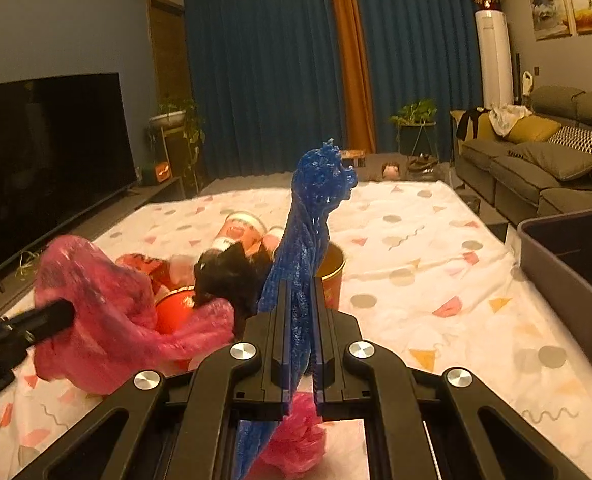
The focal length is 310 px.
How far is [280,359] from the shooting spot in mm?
82

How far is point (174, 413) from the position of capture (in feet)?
0.22

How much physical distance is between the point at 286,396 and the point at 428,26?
3.53m

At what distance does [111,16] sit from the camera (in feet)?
5.31

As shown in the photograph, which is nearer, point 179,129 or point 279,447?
point 279,447

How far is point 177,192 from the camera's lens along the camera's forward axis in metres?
2.20

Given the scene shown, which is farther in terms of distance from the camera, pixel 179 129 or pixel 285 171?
pixel 285 171

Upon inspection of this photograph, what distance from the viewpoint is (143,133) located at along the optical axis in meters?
2.23

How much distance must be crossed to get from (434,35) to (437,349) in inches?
133.32

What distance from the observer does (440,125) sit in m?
2.92

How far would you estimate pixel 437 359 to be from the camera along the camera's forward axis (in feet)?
0.78

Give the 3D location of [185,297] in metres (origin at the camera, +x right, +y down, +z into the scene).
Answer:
(-0.102, 0.055, 0.279)

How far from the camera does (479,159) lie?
1.94m

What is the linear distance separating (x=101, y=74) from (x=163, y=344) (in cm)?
205.9

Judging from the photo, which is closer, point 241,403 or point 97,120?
point 241,403

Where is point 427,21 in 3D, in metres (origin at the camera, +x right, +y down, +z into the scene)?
(1.363, -2.209, 2.439)

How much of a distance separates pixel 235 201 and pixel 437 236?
1.435 feet

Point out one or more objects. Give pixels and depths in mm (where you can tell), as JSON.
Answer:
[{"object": "white cloth", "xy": [428, 288], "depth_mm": 329}, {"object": "blue foam net sleeve", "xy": [306, 247]}, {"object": "black bag", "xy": [230, 272], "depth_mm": 233}, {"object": "TV", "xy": [26, 166]}, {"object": "sofa", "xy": [522, 176], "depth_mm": 1365}]
